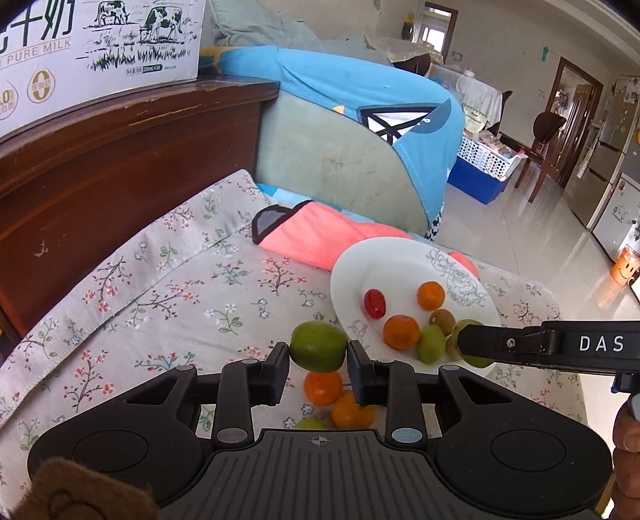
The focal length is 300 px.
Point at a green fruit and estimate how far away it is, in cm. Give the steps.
Position in the image: (319, 345)
Endpoints: (312, 371), (324, 322)
Size in pixels = √((324 - 312)² + (371 - 322)²) = 50 px
Actual size ≈ 2.6 cm
Depth = focal length × actual size / size in pixels = 300 × 2.6 / 50 = 15.6 cm
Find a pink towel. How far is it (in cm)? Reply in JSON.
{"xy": [312, 233], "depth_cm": 34.4}
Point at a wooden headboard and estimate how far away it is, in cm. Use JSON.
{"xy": [87, 177], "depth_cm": 19.4}
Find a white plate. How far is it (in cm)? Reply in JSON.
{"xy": [392, 266], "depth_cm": 34.2}
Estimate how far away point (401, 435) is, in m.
0.061
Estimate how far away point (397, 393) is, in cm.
8.1
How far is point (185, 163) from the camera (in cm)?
31.3
